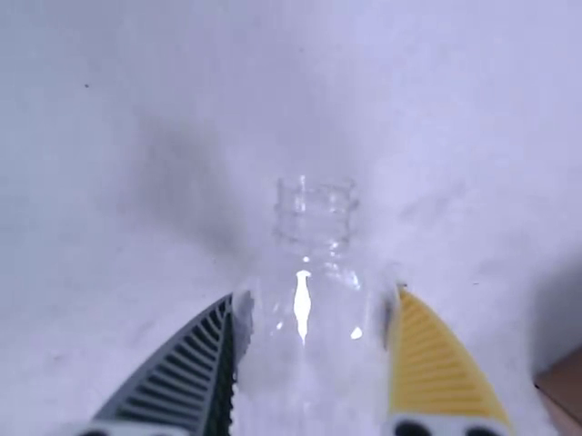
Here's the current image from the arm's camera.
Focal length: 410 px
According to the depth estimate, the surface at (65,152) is 12.6 cm from the camera.
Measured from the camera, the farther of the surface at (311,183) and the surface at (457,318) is the surface at (457,318).
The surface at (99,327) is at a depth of 13.9 cm.
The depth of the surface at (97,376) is 14.2 cm.
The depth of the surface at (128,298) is 13.8 cm.
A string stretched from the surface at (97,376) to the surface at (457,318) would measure 13.6 cm.
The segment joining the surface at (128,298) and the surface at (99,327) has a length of 1.4 cm.
